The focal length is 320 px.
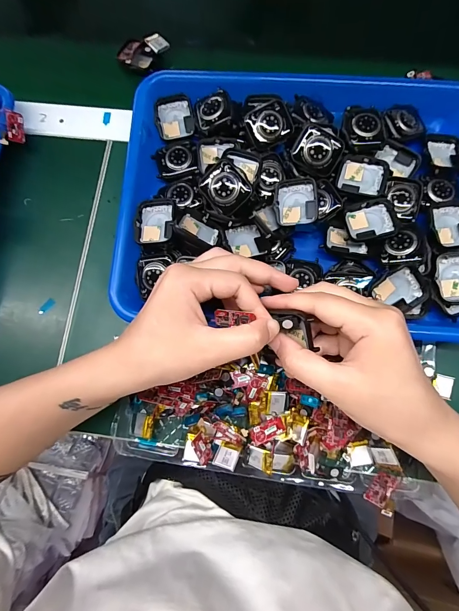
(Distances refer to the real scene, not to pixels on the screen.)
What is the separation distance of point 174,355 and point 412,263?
204 millimetres

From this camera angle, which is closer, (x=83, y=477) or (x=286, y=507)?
(x=286, y=507)

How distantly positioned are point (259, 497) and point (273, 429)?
5.74 inches

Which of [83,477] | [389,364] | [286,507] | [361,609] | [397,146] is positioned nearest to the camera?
[389,364]

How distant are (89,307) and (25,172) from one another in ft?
0.52

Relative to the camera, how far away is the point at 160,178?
31.0 cm

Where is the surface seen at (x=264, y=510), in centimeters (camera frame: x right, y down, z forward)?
(3.7, 21.7, 33.9)

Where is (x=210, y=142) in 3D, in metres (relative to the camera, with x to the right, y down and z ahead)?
(-0.018, -0.152, 0.298)

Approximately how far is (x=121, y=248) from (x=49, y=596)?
0.865 ft

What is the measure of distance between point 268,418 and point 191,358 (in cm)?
10.3

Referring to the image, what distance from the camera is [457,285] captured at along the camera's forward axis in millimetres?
271

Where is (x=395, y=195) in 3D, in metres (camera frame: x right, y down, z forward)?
(0.146, -0.097, 0.281)

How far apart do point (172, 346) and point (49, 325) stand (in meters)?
0.18

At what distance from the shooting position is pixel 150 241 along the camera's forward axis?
27.9 cm

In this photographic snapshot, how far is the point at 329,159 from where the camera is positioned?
0.28 metres

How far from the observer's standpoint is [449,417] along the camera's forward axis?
0.20 m

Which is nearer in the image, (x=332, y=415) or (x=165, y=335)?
(x=165, y=335)

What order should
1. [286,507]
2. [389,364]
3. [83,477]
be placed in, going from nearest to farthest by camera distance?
[389,364], [286,507], [83,477]

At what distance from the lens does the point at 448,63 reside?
1654 mm

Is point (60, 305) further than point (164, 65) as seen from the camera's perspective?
No

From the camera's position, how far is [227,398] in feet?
0.89

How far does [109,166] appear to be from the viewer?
0.34m

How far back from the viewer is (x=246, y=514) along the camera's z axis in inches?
13.34
